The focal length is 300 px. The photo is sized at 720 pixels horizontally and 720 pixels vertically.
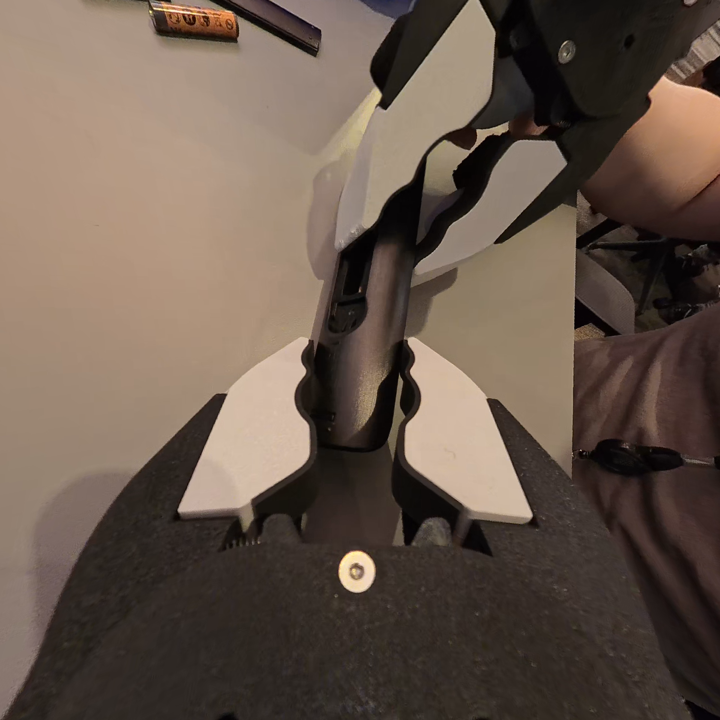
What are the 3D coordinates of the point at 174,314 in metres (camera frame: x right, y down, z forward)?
(-0.081, -0.020, 0.132)

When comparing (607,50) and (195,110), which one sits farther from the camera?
(195,110)

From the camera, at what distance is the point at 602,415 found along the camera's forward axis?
26.2 cm

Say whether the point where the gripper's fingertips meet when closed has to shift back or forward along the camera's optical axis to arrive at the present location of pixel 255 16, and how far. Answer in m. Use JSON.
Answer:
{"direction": "forward", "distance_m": 0.037}

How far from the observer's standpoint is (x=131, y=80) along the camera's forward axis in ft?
0.488

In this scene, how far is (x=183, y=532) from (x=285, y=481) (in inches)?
0.80

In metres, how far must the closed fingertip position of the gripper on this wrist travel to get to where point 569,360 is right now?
0.177

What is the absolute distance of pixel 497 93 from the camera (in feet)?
0.419

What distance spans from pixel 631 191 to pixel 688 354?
0.155m

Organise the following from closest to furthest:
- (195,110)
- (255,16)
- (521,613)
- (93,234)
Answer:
(521,613)
(93,234)
(195,110)
(255,16)

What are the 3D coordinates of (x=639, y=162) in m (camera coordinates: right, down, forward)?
(0.238, -0.169, 0.258)

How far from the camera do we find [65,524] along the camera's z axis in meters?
0.104

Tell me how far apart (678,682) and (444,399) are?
0.356 metres

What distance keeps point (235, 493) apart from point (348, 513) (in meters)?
0.090

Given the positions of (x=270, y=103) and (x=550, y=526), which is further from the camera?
(x=270, y=103)

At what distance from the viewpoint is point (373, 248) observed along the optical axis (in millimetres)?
137

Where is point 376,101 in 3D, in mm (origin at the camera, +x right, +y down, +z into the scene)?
(12, -180, 211)

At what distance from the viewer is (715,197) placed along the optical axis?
0.859ft

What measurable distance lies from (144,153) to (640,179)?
1.235ft

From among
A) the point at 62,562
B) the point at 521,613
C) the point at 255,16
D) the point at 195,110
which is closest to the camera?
the point at 521,613

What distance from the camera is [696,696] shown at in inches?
9.00

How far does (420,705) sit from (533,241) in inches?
10.96

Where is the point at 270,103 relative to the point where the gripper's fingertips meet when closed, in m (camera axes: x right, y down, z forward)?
(-0.051, -0.142, 0.032)

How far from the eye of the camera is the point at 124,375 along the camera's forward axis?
12.0 centimetres

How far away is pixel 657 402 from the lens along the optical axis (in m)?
0.240

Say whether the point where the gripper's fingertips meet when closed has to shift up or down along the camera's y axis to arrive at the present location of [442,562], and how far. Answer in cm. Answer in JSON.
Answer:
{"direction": "down", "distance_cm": 4.2}

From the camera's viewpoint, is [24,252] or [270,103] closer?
[24,252]
